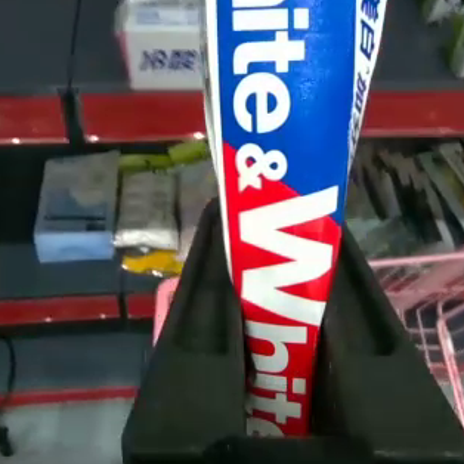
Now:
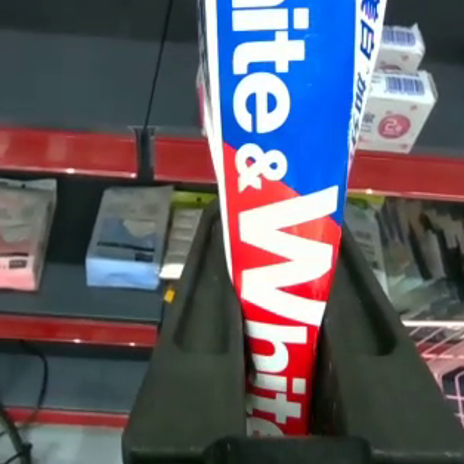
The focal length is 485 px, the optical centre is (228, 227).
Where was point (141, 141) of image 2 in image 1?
[65, 101]
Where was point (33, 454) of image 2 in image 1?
[10, 438]
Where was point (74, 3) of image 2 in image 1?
out of view
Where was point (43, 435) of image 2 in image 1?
[18, 418]
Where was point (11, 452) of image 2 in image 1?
out of view
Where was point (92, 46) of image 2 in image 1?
[1, 1]
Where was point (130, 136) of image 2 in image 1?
[53, 97]
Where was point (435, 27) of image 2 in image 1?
out of view
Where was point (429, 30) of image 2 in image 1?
out of view
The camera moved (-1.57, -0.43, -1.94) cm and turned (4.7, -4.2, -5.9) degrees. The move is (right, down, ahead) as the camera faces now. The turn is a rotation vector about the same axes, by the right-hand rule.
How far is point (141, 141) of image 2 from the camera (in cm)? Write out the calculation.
Match in image 1: (65, 101)
Lens distortion: small
Without the rotation = (65, 101) rotated by (-4.7, 4.2, 5.9) degrees = (117, 131)
Disparity in x = 117 − 141 = -24 px
Pixels from centre = 117 − 228 = -111 px
Depth = (focal length × move right − pixels from centre × move ahead) ÷ disparity = (485 × (-1.57) − (-111) × (-1.94)) ÷ (-24) = (-761.45 − 215.34) ÷ (-24) = -976.79 ÷ (-24) = 40.7 cm
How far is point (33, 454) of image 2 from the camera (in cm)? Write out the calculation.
Match in image 1: (10, 438)
Lens distortion: small
Without the rotation = (10, 438) rotated by (-4.7, 4.2, 5.9) degrees = (22, 457)
Disparity in x = 22 − 33 = -11 px
Pixels from centre = 22 − 228 = -206 px
Depth = (focal length × move right − pixels from centre × move ahead) ÷ disparity = (485 × (-1.57) − (-206) × (-1.94)) ÷ (-11) = (-761.45 − 399.64) ÷ (-11) = -1161.09 ÷ (-11) = 105.6 cm
